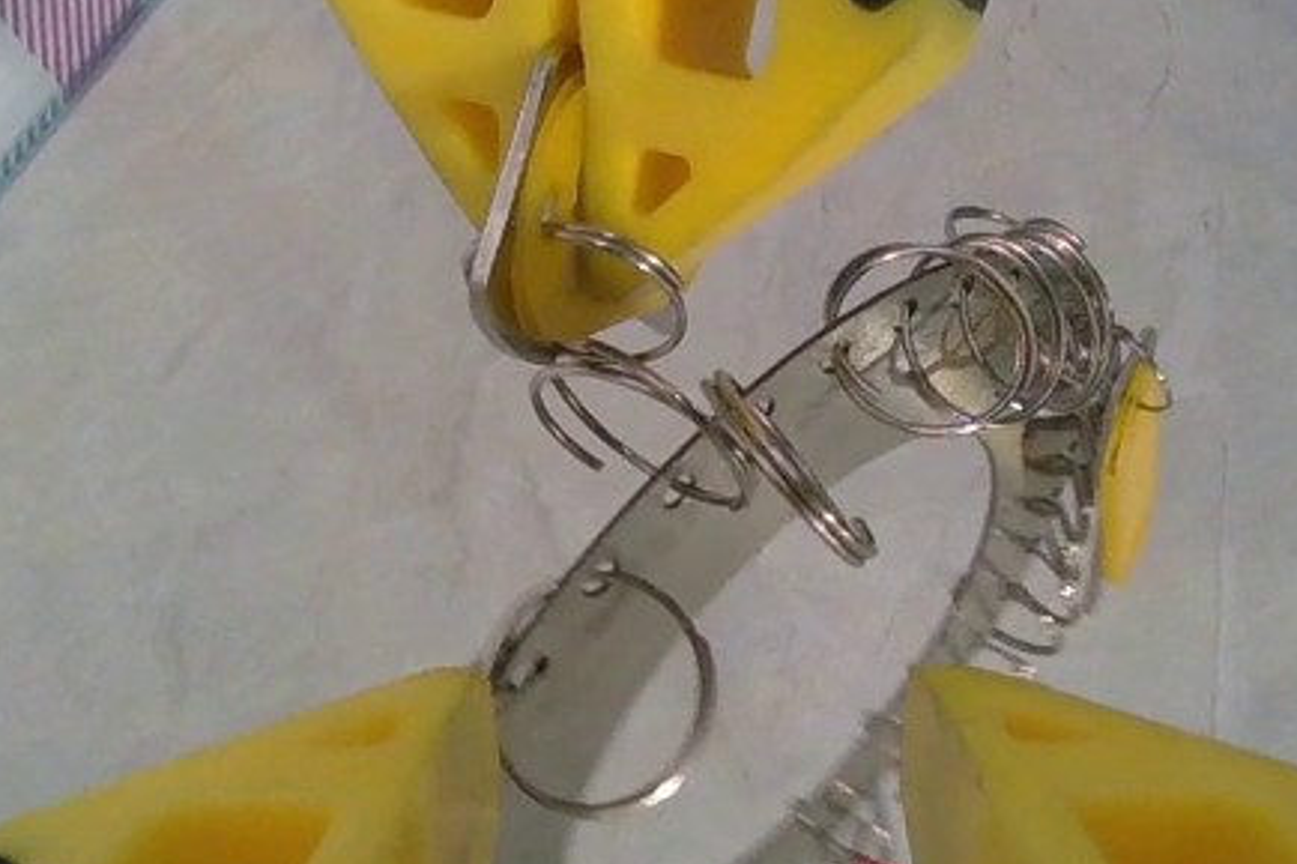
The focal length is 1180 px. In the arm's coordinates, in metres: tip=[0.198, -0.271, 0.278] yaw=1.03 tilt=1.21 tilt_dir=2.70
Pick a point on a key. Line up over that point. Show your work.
Key: at (503, 216)
Spot straight below the gripper: below the image
Error right in the image: about -0.004 m
Error up in the image: about 0.023 m
Image right, in the arm's axes = (cos(yaw), sin(yaw)) = (cos(1.03), sin(1.03)) = (0.515, 0.857)
Image up, in the arm's axes = (-sin(yaw), cos(yaw)) = (-0.857, 0.515)
Move = error right * image right + error up * image up = -0.004 * (0.515, 0.857) + 0.023 * (-0.857, 0.515) = (-0.022, 0.008) m
Target = tip + move = (0.198, -0.271) + (-0.022, 0.008) = (0.176, -0.263) m
Length of the move = sqrt((-0.022)^2 + 0.008^2) = 0.023 m
Already lined up (within 0.02 m)? 0.023 >= 0.02, so no
